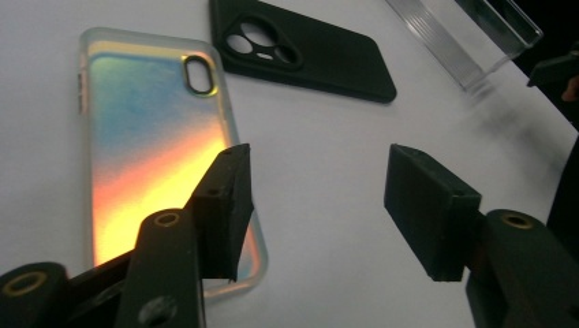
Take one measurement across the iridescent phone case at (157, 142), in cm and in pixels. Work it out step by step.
Real span ≈ 7.4 cm
Edge pixels: (90, 146), (237, 139)
Span in pixels = √((237 − 90)² + (146 − 139)²) = 147 px
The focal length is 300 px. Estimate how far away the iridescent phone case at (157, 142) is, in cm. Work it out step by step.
Distance = focal length × real span / span in pixels = 300 × 7.4 / 147 = 15.1 cm
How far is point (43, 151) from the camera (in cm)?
12.9
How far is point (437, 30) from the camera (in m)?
0.399
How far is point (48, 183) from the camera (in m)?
0.124
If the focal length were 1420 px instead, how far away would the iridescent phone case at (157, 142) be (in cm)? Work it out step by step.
Distance = focal length × real span / span in pixels = 1420 × 7.4 / 147 = 71.5 cm
